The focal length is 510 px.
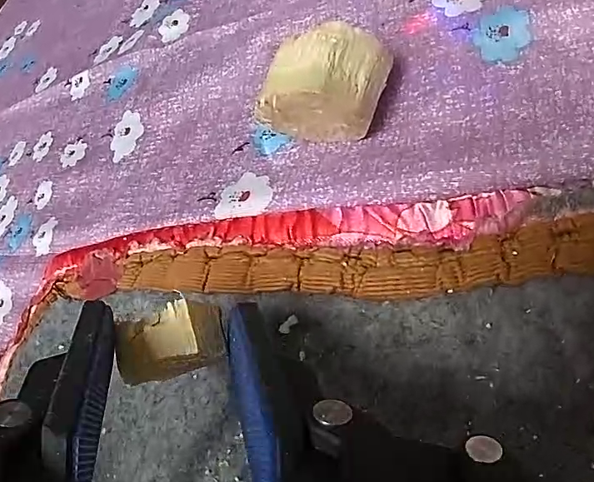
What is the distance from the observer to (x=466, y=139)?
0.145m

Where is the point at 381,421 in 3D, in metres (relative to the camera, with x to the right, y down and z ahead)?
(0.023, 0.044, 0.121)

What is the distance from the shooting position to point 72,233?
0.215 m

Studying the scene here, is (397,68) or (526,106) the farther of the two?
(397,68)

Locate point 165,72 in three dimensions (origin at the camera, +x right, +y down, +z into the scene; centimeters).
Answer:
(-6.3, -8.4, 23.7)

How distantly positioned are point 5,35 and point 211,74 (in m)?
0.320

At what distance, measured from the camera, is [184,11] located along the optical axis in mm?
254

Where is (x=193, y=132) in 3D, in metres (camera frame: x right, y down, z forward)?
(-0.043, -0.045, 0.208)

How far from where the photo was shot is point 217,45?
8.82 inches

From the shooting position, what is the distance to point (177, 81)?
0.228 metres

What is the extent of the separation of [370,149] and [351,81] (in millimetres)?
24

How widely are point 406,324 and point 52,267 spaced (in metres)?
0.151

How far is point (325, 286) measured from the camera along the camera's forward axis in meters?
0.140

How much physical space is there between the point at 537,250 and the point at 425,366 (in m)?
0.039

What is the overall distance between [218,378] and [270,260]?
0.122 feet

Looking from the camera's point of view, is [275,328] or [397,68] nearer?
[275,328]

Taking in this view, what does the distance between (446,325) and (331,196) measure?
5.5 centimetres

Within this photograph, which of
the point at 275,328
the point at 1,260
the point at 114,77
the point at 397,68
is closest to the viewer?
the point at 275,328

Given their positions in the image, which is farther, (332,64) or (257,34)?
(257,34)

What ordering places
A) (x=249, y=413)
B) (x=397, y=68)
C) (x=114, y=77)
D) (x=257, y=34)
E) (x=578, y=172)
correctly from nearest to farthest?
(x=249, y=413) → (x=578, y=172) → (x=397, y=68) → (x=257, y=34) → (x=114, y=77)

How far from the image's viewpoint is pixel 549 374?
0.107m

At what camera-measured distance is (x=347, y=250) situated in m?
0.141

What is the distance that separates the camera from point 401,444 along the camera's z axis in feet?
0.273
